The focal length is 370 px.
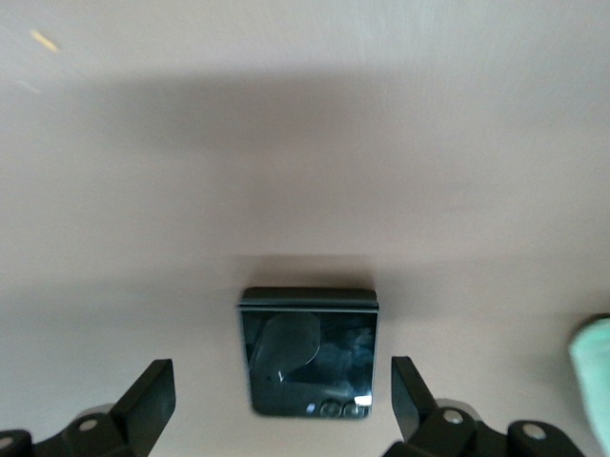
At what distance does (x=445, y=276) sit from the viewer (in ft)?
0.600

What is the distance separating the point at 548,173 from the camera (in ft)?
0.522

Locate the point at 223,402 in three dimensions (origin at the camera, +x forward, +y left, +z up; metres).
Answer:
(0.226, 0.052, -0.106)

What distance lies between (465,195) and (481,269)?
1.60 inches

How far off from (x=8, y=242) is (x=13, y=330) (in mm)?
60

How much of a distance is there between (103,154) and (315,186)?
97mm

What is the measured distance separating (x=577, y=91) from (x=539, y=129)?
1.8cm

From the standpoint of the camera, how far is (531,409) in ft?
0.705

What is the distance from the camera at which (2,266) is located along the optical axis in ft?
0.637

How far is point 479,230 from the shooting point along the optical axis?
0.563ft

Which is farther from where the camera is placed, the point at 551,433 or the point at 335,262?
the point at 335,262

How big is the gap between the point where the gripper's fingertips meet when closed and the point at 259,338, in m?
0.026

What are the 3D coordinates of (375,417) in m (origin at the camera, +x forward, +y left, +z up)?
(0.225, -0.042, -0.115)

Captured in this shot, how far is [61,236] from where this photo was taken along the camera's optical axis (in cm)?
18.5

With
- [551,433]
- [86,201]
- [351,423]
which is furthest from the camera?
[351,423]

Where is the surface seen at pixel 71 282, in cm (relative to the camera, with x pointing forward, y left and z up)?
(19.6, 12.7, -2.8)

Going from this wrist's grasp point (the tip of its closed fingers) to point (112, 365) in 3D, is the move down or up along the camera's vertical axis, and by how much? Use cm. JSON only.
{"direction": "down", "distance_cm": 2.1}

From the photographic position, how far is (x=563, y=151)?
0.509ft

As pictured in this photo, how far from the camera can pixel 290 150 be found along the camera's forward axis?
162mm

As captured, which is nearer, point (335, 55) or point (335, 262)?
point (335, 55)

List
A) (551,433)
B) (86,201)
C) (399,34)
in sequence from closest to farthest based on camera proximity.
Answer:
(551,433) → (399,34) → (86,201)

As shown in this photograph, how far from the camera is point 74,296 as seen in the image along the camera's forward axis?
0.656 feet

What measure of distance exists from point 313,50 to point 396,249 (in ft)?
0.316

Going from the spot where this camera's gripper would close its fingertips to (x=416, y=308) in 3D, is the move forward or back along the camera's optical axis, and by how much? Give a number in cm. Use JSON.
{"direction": "forward", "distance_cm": 2.8}

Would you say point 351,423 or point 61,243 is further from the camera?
point 351,423

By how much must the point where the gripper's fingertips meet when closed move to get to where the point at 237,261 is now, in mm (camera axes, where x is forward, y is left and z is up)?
(22, 24, 44)

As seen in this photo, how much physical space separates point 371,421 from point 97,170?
208mm
